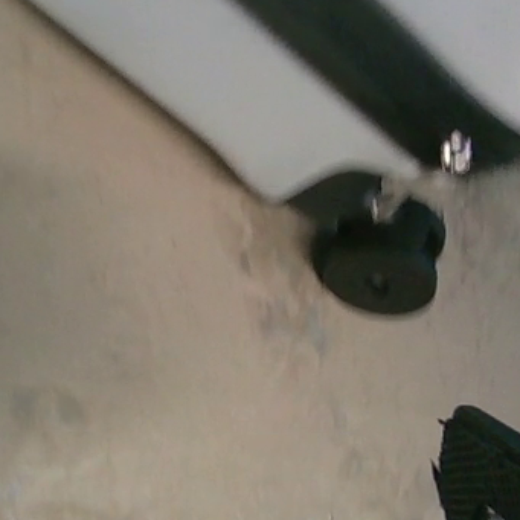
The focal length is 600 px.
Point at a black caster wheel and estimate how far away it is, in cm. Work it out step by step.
Position in the image: (377, 267)
Endpoints: (325, 285), (442, 245)
Apparent size = √((442 - 325)² + (285 - 245)²) = 124 px
Real size ≈ 6.3 cm
Distance from the camera = focal length × real size / apparent size = 600 × 6.3 / 124 = 30.5 cm
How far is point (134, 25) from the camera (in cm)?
23.9
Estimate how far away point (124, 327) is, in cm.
25.4
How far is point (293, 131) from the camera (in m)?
0.244
